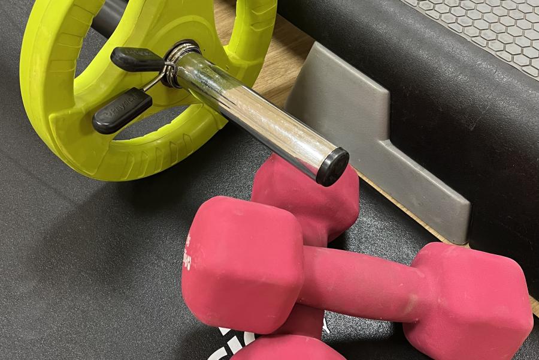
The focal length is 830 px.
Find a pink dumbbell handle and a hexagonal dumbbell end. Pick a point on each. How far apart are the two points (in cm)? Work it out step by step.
Pink dumbbell handle: pixel (363, 285), depth ≈ 57.3 cm
Hexagonal dumbbell end: pixel (242, 264), depth ≈ 52.9 cm
Gap across the image ≈ 8.4 cm
Depth gap = 57.3 - 52.9 = 4.4 cm
Total distance = √(gap across the image² + depth gap²) = √(8.4² + 4.4²) = 9.5 cm
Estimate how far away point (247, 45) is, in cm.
74.1
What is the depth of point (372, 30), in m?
0.671
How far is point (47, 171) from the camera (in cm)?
73.9
